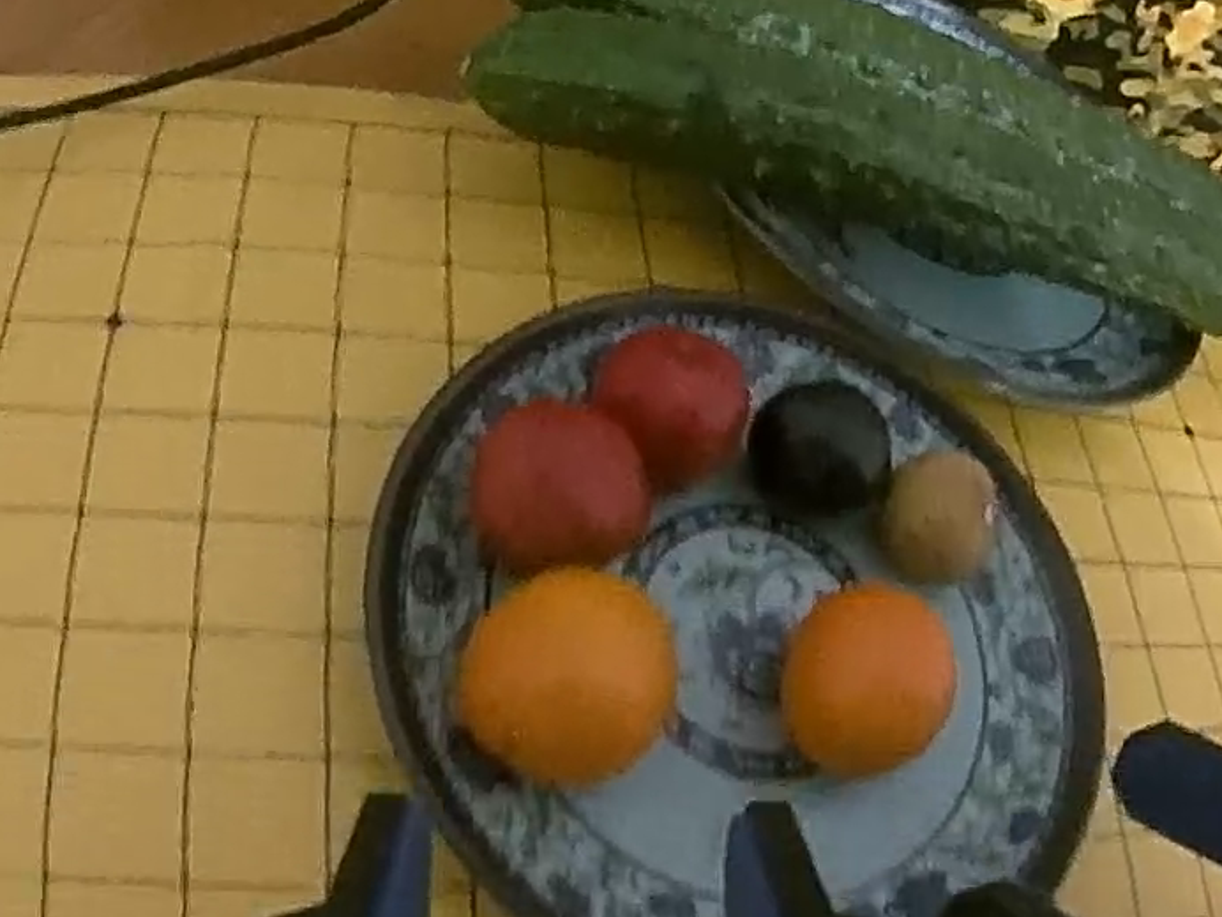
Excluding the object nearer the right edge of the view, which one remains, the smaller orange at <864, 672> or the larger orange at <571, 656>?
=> The larger orange.
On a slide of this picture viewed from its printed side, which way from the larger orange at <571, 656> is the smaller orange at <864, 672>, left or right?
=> Right.
